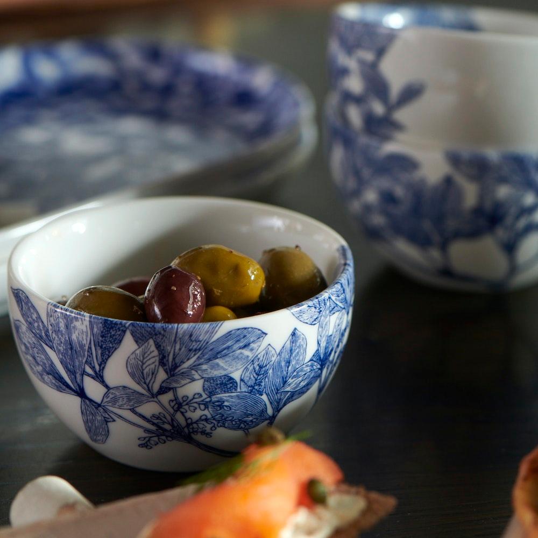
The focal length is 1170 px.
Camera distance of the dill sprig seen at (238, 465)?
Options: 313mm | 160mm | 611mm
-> 313mm
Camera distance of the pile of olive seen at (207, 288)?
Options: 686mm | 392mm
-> 392mm
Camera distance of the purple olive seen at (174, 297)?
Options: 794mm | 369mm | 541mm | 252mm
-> 369mm
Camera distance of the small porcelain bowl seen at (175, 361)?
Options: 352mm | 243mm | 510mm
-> 352mm
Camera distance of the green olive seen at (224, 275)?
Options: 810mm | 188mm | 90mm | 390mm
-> 390mm
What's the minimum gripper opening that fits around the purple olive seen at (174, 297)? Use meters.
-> 0.019m.
